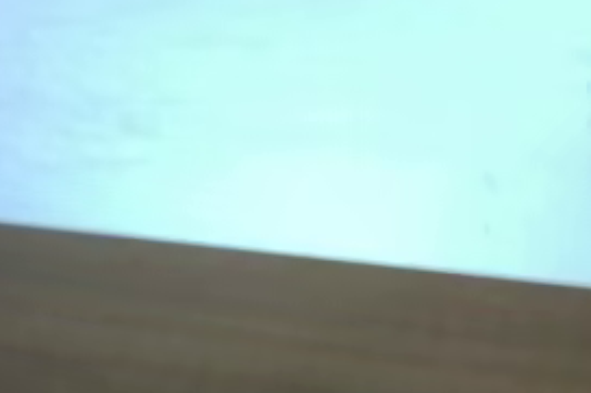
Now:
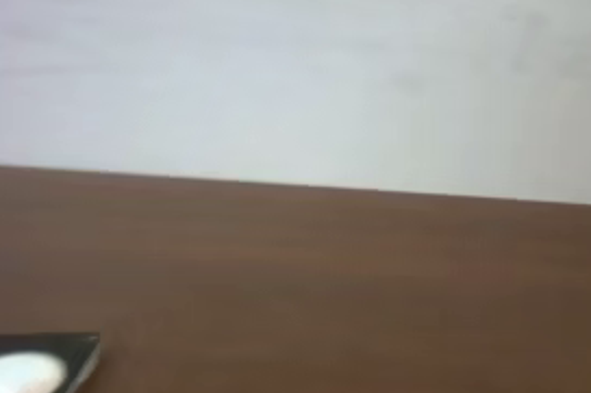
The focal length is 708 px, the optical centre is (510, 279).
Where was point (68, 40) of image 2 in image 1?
[166, 134]
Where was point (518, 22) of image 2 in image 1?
out of view
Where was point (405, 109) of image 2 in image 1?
[485, 205]
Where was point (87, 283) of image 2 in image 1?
out of view
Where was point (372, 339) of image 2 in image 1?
out of view
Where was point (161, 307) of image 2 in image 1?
out of view
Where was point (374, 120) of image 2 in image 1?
[455, 213]
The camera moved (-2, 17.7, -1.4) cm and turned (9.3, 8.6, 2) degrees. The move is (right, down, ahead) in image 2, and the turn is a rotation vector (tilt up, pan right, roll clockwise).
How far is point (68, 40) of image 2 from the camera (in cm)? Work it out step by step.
Match in image 1: (166, 134)
Lens distortion: too large to triangulate
Depth ≈ 56.6 cm
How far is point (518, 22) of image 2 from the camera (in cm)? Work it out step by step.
Match in image 1: out of view, so can't triangulate
Depth ≈ 55.2 cm
